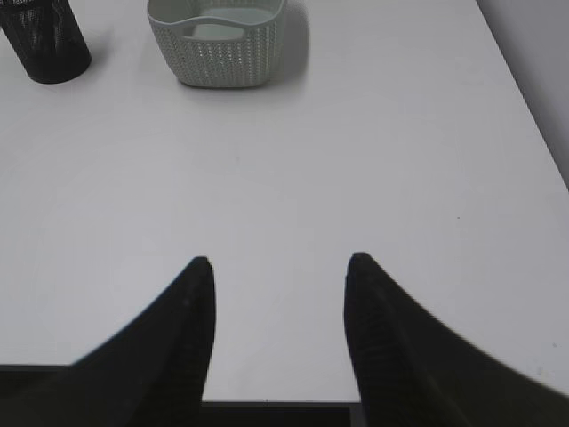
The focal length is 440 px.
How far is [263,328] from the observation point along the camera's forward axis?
329 millimetres

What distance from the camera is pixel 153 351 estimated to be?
2.94 inches

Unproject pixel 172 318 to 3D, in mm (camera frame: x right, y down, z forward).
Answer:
(-22, 24, 86)

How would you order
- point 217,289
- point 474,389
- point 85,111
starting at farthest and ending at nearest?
point 85,111 > point 217,289 > point 474,389

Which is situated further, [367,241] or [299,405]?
[367,241]

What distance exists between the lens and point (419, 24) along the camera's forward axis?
1.913 feet

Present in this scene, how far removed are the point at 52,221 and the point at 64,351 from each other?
128 millimetres

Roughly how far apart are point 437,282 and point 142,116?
1.148 ft

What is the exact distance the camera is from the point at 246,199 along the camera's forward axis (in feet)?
1.335

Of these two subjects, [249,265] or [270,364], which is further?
[249,265]

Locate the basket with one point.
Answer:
(217,36)

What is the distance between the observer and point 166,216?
0.394m

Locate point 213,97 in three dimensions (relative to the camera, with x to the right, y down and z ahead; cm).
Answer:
(-8.4, -11.5, 50.5)

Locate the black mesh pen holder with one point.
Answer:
(43, 36)

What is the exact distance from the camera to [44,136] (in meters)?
0.470

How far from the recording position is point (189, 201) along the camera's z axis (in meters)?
0.407

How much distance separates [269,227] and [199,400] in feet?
0.931

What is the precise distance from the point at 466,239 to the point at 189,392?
0.330 meters

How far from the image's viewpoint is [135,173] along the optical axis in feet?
1.414
